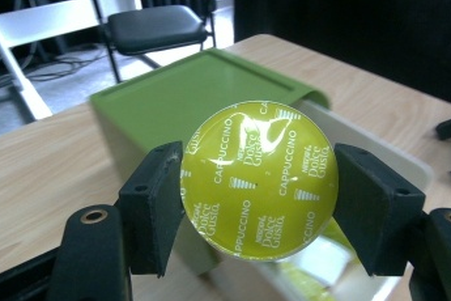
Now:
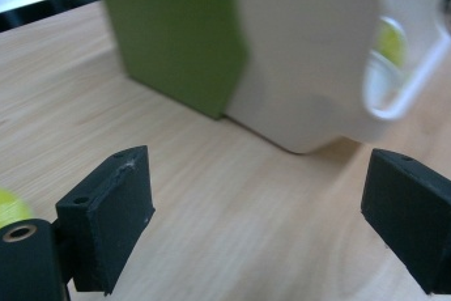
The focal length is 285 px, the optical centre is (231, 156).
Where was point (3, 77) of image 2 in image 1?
[26, 184]
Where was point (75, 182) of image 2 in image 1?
out of view
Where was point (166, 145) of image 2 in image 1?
[148, 299]
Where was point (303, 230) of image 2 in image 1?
out of view
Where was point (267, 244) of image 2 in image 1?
out of view
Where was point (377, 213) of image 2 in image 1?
on the gripper
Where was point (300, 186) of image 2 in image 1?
out of view
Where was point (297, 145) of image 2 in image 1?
out of view
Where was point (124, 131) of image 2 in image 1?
hidden
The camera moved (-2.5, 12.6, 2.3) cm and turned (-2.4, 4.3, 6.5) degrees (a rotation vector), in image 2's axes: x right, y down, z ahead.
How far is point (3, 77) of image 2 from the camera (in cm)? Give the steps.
In image 1: (26, 184)
Lens distortion: small
Without the rotation = (26, 184) rotated by (2.4, -4.3, -6.5) degrees = (-3, 199)
Disparity in y = 199 - 77 = 122 px
Pixels from centre = 199 - 156 = 43 px
Depth = (focal length × move down - pixels from centre × move ahead) / disparity = (285 × 12.6 - 43 × 2.3) / 122 = (3591 - 98.9) / 122 = 3492.1 / 122 = 28.6 cm
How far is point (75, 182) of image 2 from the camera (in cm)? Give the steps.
In image 1: out of view, so can't triangulate
Depth ≈ 19.1 cm
